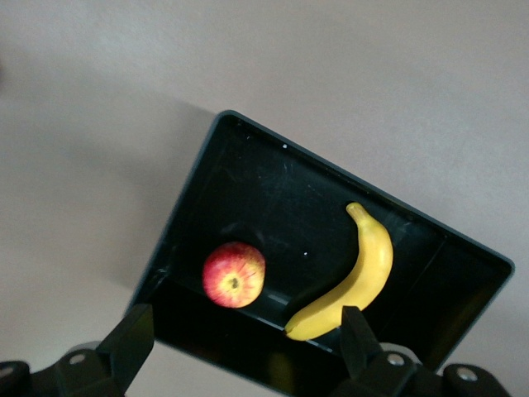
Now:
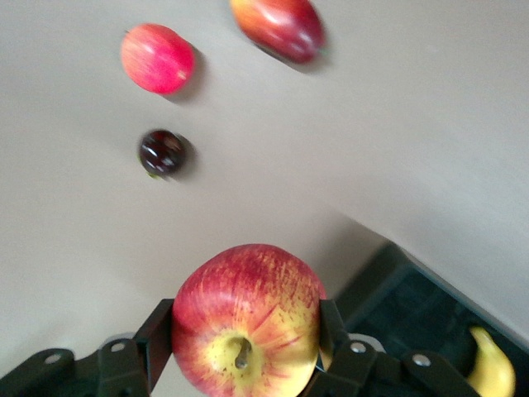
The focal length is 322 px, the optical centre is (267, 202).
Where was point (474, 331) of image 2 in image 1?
[349, 208]
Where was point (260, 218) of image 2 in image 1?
[89, 125]
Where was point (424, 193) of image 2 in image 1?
[261, 58]
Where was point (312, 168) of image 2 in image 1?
[131, 51]
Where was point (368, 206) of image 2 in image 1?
[205, 85]
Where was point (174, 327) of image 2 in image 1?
on the gripper
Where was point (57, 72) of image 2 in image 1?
out of view
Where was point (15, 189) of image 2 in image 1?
out of view
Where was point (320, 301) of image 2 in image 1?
on the gripper
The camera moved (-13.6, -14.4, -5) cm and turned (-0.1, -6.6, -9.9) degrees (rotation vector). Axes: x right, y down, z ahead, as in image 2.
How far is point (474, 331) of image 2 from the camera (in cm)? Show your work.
Same point in image 1: (349, 208)
Lens distortion: small
Corrected for the turn = (349, 208) rotated by (0.1, 6.6, 9.9) degrees = (387, 225)
Disparity in y = 225 - 331 = -106 px
Pixels from centre = 225 - 202 = 23 px
Depth = (focal length * move down - pixels from centre * move ahead) / disparity = (322 * (-14.4) - 23 * (-5)) / (-106) = (-4636.8 - (-115)) / (-106) = -4521.8 / (-106) = 42.7 cm
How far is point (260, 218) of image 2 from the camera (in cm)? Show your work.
Same point in image 1: (89, 125)
Lens distortion: small
Corrected for the turn = (89, 125) rotated by (0.1, 6.6, 9.9) degrees = (149, 104)
Disparity in y = 104 - 218 = -114 px
Pixels from centre = 104 - 202 = -98 px
Depth = (focal length * move down - pixels from centre * move ahead) / disparity = (322 * (-14.4) - (-98) * (-5)) / (-114) = (-4636.8 - 490) / (-114) = -5126.8 / (-114) = 45.0 cm
